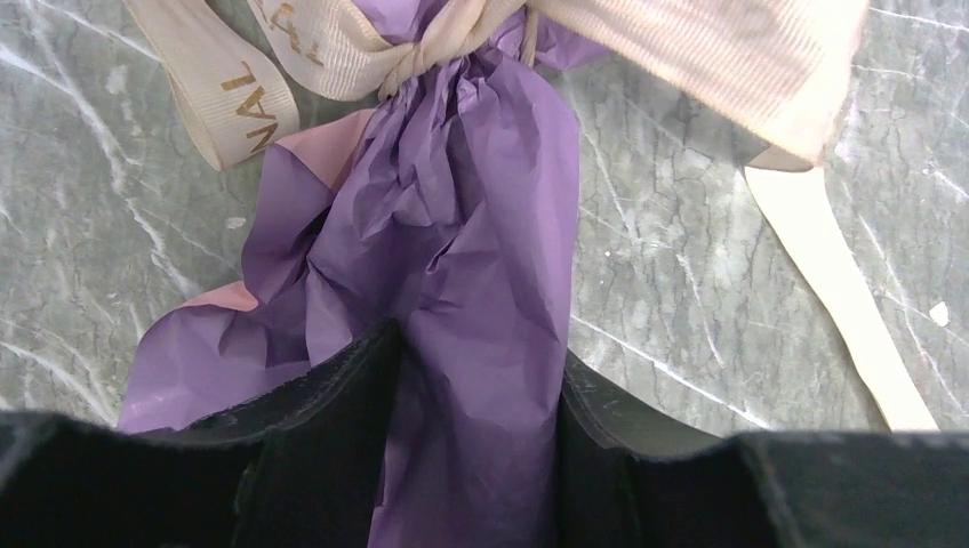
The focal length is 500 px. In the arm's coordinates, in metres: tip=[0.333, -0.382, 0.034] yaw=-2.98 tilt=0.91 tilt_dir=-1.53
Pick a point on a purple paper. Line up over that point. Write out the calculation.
Purple paper: at (432, 248)
Where the gripper would land: (463, 334)
Gap right in the picture ~ -0.010 m
Gap up in the picture ~ 0.025 m
Picture right, in the arm's axes = (cos(yaw), sin(yaw)) = (cos(-2.98), sin(-2.98)) = (-0.987, -0.161)
Picture up, in the arm's axes = (-sin(yaw), cos(yaw)) = (0.161, -0.987)
Move = gap right * picture right + gap up * picture up = -0.010 * (-0.987, -0.161) + 0.025 * (0.161, -0.987) = (0.014, -0.023) m
New position = tip + move = (0.333, -0.382) + (0.014, -0.023) = (0.347, -0.405) m
Distance to move = sqrt(0.014**2 + (-0.023)**2) = 0.027 m
Lined up already (within 0.02 m)? 0.027 >= 0.02, so no
